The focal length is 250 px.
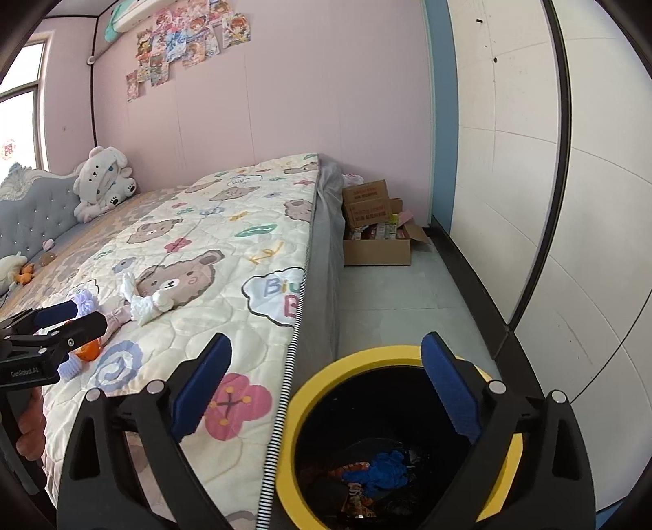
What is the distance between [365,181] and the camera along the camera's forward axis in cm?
161.2

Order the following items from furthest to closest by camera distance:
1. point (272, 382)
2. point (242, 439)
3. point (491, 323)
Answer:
point (491, 323) → point (272, 382) → point (242, 439)

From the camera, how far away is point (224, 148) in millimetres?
1544

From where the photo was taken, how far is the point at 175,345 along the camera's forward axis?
0.280 metres

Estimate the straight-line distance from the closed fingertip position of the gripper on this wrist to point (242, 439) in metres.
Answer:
0.166

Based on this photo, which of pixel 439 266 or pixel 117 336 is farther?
pixel 439 266

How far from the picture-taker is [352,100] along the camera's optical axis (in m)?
1.327

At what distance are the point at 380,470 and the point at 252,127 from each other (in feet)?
5.985

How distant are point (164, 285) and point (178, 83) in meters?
1.812

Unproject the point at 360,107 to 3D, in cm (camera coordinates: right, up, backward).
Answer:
(20.6, 99.3, -134.6)

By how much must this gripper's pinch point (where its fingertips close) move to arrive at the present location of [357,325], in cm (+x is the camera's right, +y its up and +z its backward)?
(13.2, -23.1, -95.2)

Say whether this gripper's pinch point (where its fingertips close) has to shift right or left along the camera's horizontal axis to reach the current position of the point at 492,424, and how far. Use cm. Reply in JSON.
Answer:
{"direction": "right", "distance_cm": 4.6}

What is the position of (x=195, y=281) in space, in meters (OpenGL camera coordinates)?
(-0.242, -0.032, -0.413)

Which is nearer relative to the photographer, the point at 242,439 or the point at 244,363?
the point at 242,439

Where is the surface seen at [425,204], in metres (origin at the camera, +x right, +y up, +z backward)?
(0.694, 0.425, -1.655)

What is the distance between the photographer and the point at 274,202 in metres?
0.786

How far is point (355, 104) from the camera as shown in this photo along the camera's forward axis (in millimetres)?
1340

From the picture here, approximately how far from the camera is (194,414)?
6.9 cm

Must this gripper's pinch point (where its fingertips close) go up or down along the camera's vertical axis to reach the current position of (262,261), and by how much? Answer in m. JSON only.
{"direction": "up", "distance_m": 0.042}

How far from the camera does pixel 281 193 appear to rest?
0.890 metres

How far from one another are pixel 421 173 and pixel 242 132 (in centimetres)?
125.7

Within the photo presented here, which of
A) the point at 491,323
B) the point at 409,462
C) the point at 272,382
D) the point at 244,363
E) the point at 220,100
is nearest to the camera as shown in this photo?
the point at 272,382

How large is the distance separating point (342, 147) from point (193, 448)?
5.410 feet

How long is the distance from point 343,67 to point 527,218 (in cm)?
135.7

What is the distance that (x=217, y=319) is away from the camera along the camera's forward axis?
331mm

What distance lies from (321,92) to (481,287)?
4.687ft

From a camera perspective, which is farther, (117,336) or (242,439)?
(117,336)
